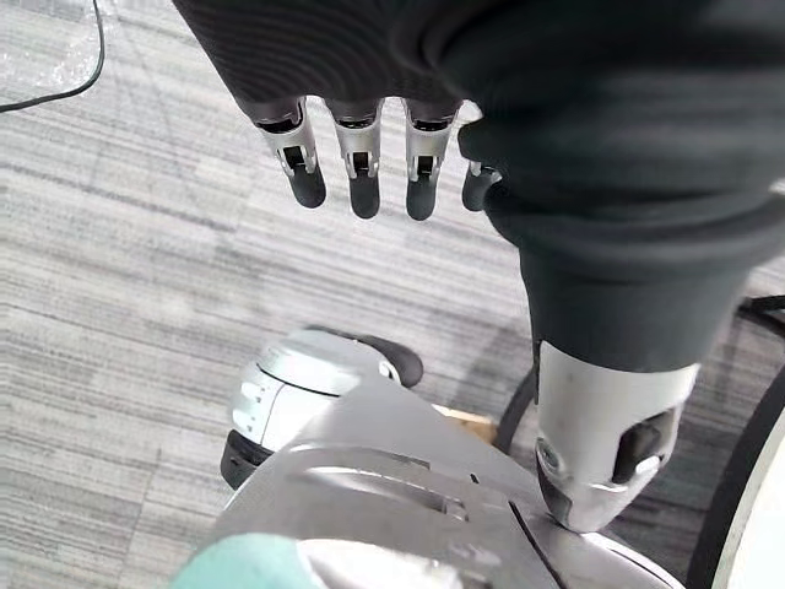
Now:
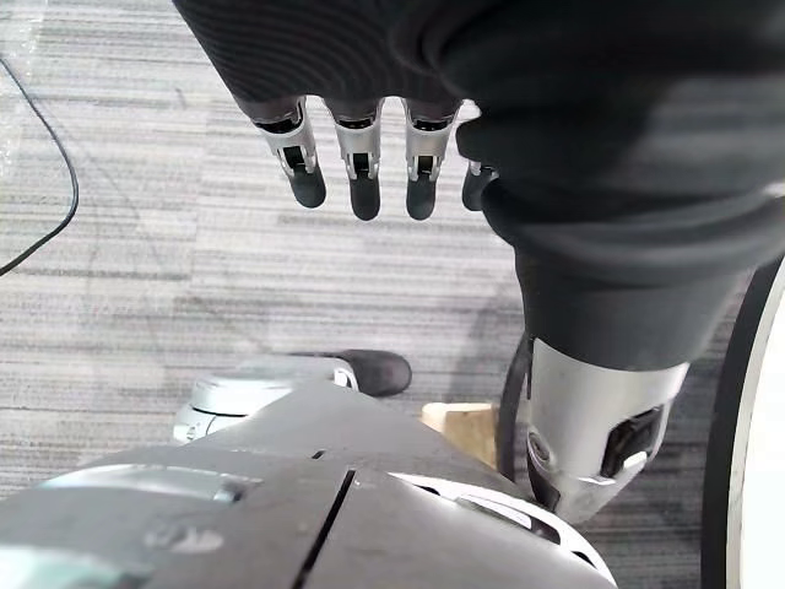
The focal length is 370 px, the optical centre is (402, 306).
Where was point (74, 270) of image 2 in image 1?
[127, 197]
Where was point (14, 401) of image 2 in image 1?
[44, 308]
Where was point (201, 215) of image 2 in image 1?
[259, 174]
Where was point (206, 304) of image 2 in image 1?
[244, 260]
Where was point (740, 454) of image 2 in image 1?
[740, 521]
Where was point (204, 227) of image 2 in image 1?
[259, 186]
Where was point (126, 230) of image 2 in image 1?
[185, 171]
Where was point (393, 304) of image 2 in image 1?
[420, 302]
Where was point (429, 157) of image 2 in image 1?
on the gripper
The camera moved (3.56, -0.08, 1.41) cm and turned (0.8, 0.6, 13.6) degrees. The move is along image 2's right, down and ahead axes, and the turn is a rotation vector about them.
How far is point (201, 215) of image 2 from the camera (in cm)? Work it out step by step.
Same point in image 1: (259, 174)
Lens distortion: small
Corrected for the turn = (259, 174) rotated by (-0.8, -0.6, -13.6) degrees = (229, 217)
Parallax in x = 229 - 201 = 28 px
Pixels from centre = 229 - 402 = -173 px
Depth = (focal length · move right - pixels from centre · move ahead) / parallax = (370 · 3.56 - (-173) · 1.41) / 28 = (1317.2 - (-243.93)) / 28 = 1561.13 / 28 = 55.8 cm
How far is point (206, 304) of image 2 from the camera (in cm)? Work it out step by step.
Same point in image 1: (244, 260)
Lens distortion: small
Corrected for the turn = (244, 260) rotated by (-0.8, -0.6, -13.6) degrees = (234, 304)
Parallax in x = 234 - 206 = 28 px
Pixels from centre = 234 - 402 = -168 px
Depth = (focal length · move right - pixels from centre · move ahead) / parallax = (370 · 3.56 - (-168) · 1.41) / 28 = (1317.2 - (-236.88)) / 28 = 1554.08 / 28 = 55.5 cm
